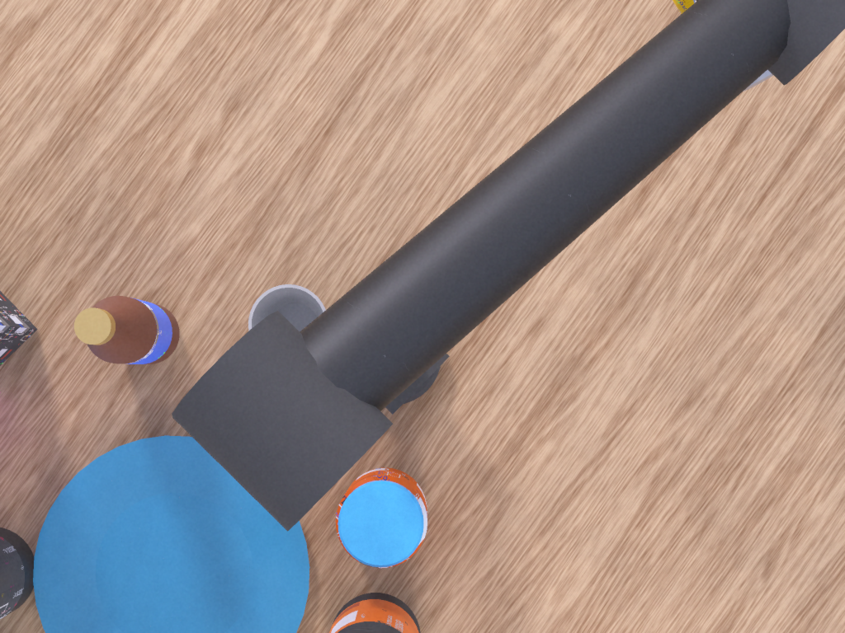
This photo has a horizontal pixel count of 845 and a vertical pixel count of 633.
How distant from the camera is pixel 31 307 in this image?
135.4 cm

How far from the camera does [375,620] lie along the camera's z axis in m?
1.19

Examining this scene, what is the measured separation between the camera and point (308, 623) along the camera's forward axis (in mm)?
1341

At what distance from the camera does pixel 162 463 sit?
133.5 centimetres

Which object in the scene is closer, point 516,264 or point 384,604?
point 516,264

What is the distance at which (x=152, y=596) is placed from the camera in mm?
1339

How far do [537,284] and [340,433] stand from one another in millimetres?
740

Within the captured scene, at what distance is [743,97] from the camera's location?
1361 millimetres

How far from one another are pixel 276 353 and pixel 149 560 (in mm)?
760

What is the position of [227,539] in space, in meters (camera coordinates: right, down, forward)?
(-0.189, 0.217, 1.341)

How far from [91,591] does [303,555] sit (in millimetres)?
210

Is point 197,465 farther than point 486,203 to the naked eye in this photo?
Yes

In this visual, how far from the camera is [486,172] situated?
1359 mm

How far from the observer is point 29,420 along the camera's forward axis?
4.427 feet

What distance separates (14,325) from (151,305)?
0.425 feet

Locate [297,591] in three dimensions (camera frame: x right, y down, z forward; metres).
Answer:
(-0.120, 0.264, 1.325)

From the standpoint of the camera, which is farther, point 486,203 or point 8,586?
point 8,586
